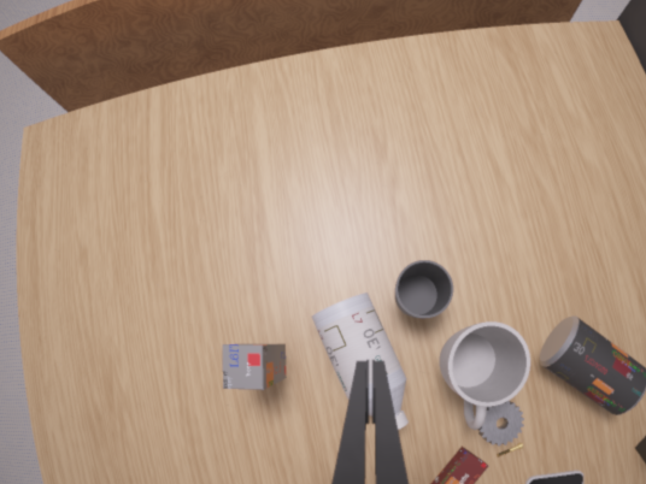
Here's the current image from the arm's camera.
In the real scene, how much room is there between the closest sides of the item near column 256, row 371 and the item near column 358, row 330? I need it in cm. ~4 cm.
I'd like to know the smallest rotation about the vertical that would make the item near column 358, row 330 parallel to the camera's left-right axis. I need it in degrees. ~67 deg.
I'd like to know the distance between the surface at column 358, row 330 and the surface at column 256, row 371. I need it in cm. ~11 cm.
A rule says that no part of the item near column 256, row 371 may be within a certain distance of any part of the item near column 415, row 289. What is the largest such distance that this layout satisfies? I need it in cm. ~13 cm.
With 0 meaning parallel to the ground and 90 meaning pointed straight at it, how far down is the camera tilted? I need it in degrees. ~77 deg.
